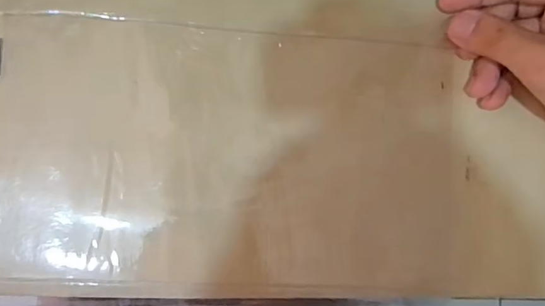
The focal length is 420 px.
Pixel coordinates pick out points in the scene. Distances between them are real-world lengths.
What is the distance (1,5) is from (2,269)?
152 mm

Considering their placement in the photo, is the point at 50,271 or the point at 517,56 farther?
the point at 517,56

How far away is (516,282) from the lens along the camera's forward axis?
302mm

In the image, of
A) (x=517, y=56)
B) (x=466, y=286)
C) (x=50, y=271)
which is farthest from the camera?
(x=466, y=286)

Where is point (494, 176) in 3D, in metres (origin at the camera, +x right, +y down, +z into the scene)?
(0.147, 0.017, 0.305)

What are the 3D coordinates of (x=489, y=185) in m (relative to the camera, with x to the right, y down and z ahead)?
(0.144, 0.023, 0.304)

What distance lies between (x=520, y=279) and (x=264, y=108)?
208mm

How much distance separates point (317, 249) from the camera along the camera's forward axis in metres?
0.281

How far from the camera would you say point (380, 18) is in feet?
0.967

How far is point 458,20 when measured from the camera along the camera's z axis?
0.285m

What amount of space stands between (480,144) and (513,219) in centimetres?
5.6

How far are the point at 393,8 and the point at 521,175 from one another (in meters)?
0.142

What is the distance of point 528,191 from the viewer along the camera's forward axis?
312mm

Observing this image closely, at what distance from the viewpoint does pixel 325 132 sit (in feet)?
0.934

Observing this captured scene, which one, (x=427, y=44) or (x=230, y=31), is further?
(x=427, y=44)

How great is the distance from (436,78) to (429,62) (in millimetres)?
11

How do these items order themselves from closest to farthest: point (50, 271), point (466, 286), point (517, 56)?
point (50, 271) < point (517, 56) < point (466, 286)

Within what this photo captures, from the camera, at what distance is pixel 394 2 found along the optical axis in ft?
0.983

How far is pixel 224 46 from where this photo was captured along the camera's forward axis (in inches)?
10.64

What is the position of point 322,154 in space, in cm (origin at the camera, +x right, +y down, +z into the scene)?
(3.2, 0.2, 28.5)

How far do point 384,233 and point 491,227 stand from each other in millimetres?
73

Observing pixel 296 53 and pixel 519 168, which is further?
pixel 519 168

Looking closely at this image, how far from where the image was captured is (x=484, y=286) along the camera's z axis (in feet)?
0.977
